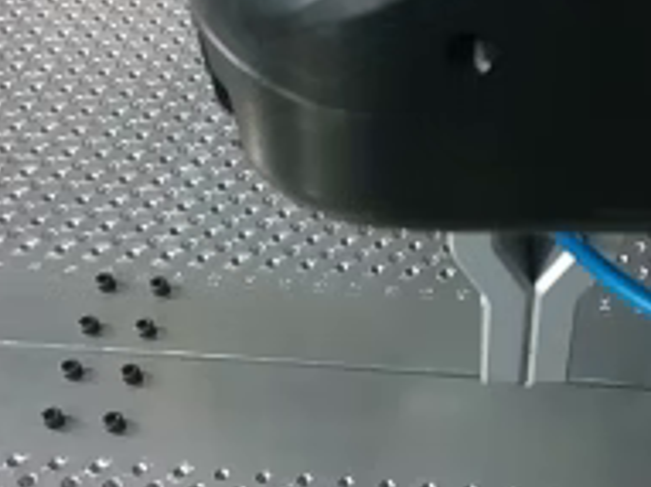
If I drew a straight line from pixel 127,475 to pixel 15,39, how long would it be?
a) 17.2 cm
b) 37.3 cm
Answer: b
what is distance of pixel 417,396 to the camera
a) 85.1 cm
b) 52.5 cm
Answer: b
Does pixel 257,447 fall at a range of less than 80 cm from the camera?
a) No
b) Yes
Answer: b
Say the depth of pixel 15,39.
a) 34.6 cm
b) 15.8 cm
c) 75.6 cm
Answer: c
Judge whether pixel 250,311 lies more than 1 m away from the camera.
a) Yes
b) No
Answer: b
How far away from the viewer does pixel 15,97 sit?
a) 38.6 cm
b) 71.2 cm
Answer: b
